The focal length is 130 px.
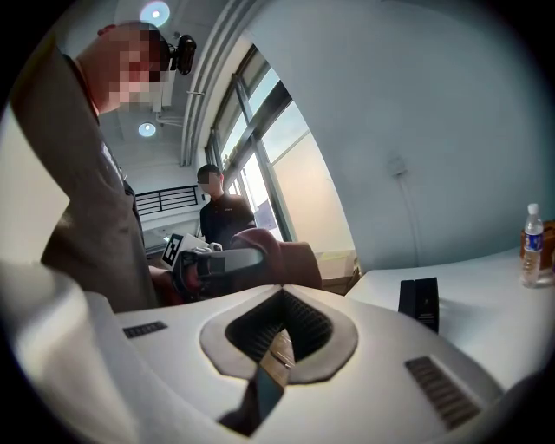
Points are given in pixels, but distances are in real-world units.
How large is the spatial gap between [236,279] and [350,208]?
766 millimetres

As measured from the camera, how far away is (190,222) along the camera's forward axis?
4303mm

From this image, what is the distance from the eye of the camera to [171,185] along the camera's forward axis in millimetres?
3882

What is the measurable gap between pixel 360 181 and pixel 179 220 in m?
5.147

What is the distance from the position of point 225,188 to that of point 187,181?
2.685 meters

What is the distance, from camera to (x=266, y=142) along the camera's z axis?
5.490ft

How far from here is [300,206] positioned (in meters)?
1.471

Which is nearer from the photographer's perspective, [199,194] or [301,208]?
[301,208]

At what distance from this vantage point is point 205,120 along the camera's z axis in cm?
279.1

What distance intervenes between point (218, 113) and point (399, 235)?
13.978 feet

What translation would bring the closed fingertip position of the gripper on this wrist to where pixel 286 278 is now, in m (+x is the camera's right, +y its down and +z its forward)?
(0.015, 0.013, 0.033)

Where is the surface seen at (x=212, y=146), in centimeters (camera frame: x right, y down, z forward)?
(-191.7, -211.8, 327.5)

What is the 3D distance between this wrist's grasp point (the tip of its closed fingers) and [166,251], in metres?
0.199

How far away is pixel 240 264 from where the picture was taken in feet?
0.468

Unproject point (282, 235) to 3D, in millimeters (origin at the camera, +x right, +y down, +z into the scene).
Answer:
(42, 204, 1716)

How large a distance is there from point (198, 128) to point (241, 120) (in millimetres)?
1953

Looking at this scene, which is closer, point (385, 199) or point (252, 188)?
point (385, 199)

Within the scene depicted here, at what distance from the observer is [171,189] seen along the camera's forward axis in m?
3.846

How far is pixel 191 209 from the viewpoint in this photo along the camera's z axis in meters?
4.179

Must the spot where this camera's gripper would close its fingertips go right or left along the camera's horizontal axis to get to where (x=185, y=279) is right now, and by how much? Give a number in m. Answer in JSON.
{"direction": "left", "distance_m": 0.116}

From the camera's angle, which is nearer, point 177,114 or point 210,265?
point 210,265

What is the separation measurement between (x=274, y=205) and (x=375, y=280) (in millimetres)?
1391

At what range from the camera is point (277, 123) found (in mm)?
1446

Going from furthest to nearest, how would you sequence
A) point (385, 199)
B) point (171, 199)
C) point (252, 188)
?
1. point (171, 199)
2. point (252, 188)
3. point (385, 199)

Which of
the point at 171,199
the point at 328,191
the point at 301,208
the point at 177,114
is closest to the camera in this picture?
the point at 328,191

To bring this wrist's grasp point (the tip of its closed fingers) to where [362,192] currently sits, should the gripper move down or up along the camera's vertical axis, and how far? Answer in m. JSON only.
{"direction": "up", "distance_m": 0.206}

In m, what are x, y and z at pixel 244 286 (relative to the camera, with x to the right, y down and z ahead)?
(-0.041, 0.079, 0.143)
